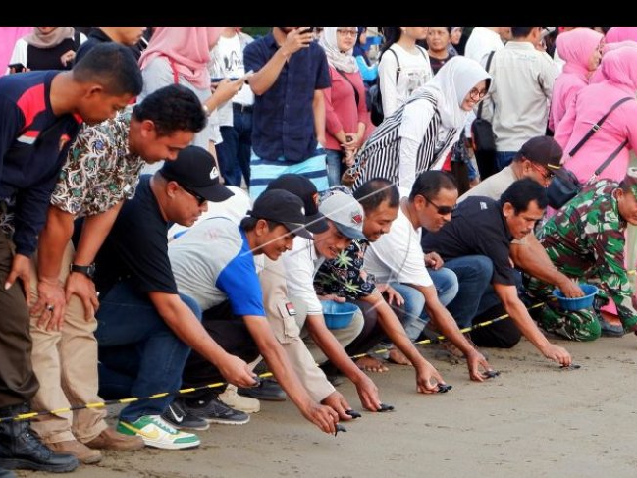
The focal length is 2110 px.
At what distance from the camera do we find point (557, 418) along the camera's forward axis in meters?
8.63

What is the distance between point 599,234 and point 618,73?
161 cm

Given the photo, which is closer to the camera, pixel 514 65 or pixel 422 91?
pixel 422 91

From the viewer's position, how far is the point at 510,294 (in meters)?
10.5

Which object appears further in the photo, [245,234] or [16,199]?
[245,234]

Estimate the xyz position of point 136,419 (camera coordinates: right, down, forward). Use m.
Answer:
(-0.63, 0.62, 7.27)

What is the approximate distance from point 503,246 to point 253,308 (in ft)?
11.1

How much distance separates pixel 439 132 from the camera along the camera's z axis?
11379mm

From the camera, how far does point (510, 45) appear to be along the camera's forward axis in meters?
13.7

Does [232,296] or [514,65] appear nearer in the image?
[232,296]

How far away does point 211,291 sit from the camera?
7.93m

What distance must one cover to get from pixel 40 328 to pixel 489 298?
16.0 ft

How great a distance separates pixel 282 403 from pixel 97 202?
2.17 metres

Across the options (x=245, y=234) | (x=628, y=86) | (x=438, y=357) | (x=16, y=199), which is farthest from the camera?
(x=628, y=86)

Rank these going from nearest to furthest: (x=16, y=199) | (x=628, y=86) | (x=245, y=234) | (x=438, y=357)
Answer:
(x=16, y=199)
(x=245, y=234)
(x=438, y=357)
(x=628, y=86)

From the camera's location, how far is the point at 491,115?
13.8m

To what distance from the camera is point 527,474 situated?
707cm

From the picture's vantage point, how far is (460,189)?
1501 centimetres

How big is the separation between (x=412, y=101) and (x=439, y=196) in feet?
4.90

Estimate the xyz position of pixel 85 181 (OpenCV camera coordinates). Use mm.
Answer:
(-751, -187, 6804)

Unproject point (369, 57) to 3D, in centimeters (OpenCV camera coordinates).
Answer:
(45, -160, 1856)

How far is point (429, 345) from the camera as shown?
11.1 metres

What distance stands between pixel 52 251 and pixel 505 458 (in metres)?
1.81
